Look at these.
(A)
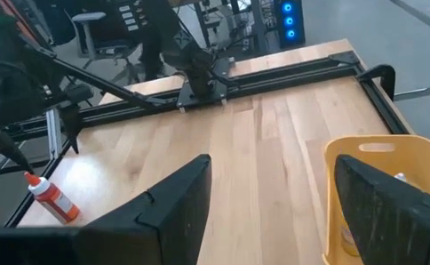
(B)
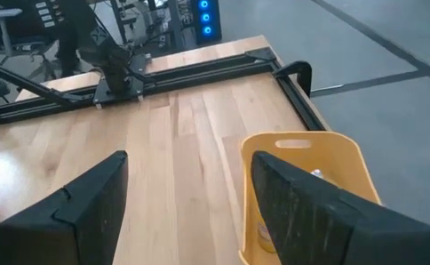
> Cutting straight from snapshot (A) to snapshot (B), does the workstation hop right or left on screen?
left
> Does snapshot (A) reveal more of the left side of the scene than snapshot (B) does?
yes
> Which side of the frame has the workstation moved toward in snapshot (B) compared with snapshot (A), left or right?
left
